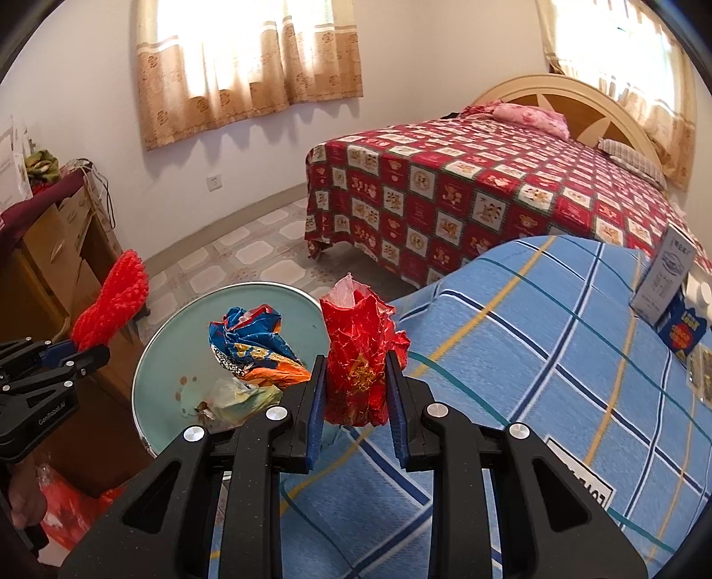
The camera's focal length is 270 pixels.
Is pixel 131,366 farther from the camera than the upright red wrapper at 358,356, or is it the other way around?
Answer:
pixel 131,366
What depth would a depth sensor at the camera report for pixel 402,324 (cm)? Roughly is fine. Say it as you would aloud.
Answer:
thirty-three centimetres
Give me the range from the camera to pixel 461,136. In cm, please. Roughly is fine. Say it as you would aloud.
Answer:
ninety-three centimetres
What is the depth value of pixel 504,290 (cm)? Roughly is fine. Say it as you would aloud.
Answer:
twenty-five centimetres
Is pixel 227,439 set back farther from the camera than pixel 488,377?
Answer:
no
Can you tell how far pixel 402,166 is from the camera (cm)? Roughly is fine. Say it as you would aloud.
Answer:
sixty-nine centimetres
